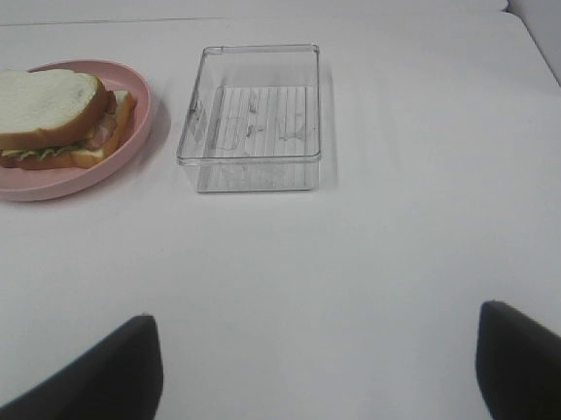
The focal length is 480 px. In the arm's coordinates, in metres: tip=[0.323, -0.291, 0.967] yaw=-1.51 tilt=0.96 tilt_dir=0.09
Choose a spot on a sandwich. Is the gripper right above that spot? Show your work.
Sandwich: pixel (61, 121)
Going straight down, the gripper lands: below the image
Gap right in the image ≈ -0.239 m
Gap up in the image ≈ 0.295 m
Image right, in the arm's axes = (cos(yaw), sin(yaw)) = (cos(-1.51), sin(-1.51)) = (0.061, -0.998)
Image up, in the arm's axes = (-sin(yaw), cos(yaw)) = (0.998, 0.061)
Move = gap right × image right + gap up × image up = -0.239 × (0.061, -0.998) + 0.295 × (0.998, 0.061) = (0.280, 0.257) m
Goal = tip + move = (0.323, -0.291) + (0.280, 0.257) = (0.603, -0.034) m
Distance to move = √(0.280² + 0.257²) = 0.380 m
Lined up (within 0.02 m)? 0.380 ≥ 0.02, so no
